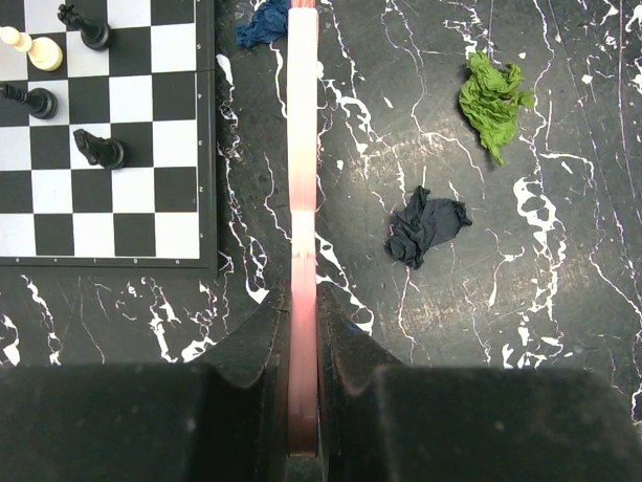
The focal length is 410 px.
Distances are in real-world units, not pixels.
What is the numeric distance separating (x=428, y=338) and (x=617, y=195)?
17.4 centimetres

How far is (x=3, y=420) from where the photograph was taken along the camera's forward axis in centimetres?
3.0

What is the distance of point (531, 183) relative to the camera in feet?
1.02

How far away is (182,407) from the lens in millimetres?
34

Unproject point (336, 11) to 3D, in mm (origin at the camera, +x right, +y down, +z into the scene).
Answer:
(12, -178, 317)

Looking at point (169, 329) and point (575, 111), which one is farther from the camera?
point (169, 329)

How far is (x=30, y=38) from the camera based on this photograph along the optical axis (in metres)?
0.32

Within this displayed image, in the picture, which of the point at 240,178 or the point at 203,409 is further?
the point at 240,178

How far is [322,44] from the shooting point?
319 mm

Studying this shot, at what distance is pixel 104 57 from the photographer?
0.32 m

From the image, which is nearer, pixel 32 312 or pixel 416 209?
pixel 416 209

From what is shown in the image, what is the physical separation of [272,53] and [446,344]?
26.6cm

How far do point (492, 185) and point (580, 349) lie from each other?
14.1cm

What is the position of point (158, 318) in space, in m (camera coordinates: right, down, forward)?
(-0.139, 0.066, 0.345)

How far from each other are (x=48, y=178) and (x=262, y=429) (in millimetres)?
348

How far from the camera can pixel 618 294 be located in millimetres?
308

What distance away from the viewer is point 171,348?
0.34 m

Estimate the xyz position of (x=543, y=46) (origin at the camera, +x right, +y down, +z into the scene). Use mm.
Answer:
(163, -143, 304)

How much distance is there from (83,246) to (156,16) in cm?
19.0

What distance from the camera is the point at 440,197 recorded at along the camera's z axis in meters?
0.32

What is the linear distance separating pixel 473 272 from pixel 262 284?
16.7cm

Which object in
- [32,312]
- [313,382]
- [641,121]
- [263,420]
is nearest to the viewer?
[263,420]

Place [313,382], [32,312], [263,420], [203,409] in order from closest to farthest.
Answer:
[203,409]
[263,420]
[313,382]
[32,312]
